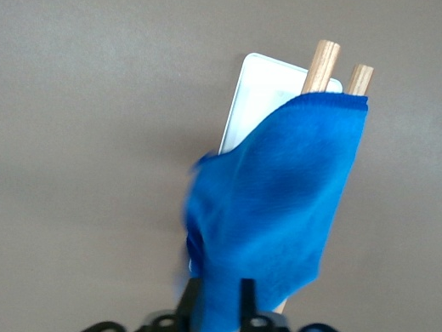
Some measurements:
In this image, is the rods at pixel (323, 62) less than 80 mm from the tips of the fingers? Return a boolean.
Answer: false
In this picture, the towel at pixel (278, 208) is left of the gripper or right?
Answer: The towel at pixel (278, 208)? right.
